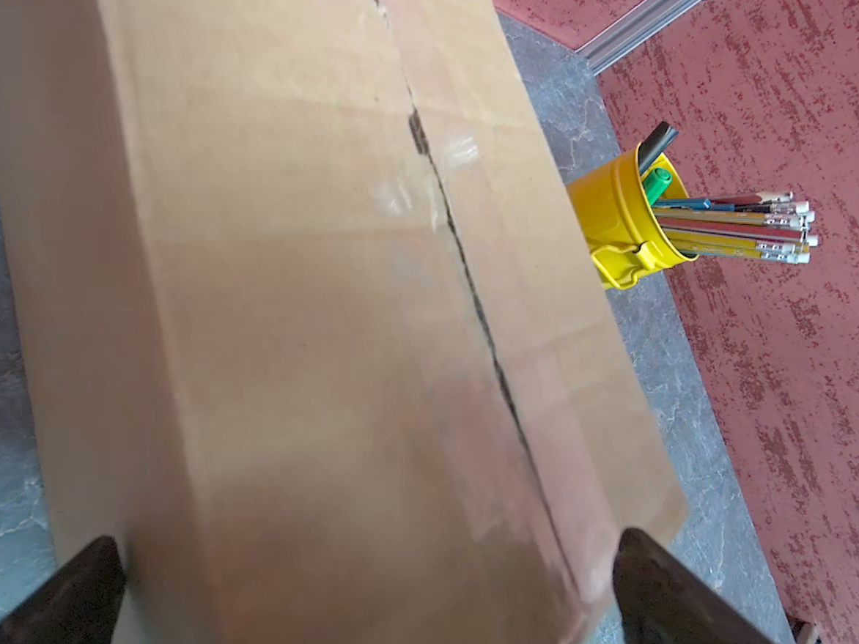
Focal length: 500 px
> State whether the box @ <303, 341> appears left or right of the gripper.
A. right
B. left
B
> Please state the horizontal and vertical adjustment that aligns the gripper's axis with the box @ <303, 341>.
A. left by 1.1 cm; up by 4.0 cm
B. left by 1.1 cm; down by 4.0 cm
A
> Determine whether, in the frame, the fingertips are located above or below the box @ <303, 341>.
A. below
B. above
A
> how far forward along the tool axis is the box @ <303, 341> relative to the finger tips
1.2 cm
